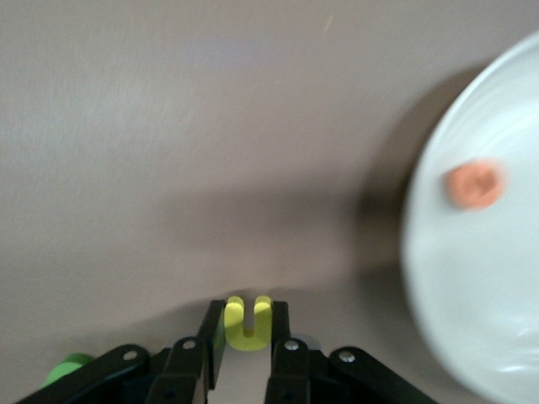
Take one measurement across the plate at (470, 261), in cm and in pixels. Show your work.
Actual span ≈ 15.9 cm
Edges: (470, 84), (470, 387)
Span in pixels = 387 − 84 = 303 px
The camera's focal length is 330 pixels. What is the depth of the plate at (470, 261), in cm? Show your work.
Depth = focal length × actual span ÷ span in pixels = 330 × 15.9 ÷ 303 = 17.3 cm
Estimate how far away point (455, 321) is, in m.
0.184
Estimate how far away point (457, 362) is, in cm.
17.7
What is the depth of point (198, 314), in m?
0.174
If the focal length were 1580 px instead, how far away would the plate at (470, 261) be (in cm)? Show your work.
Depth = focal length × actual span ÷ span in pixels = 1580 × 15.9 ÷ 303 = 82.9 cm
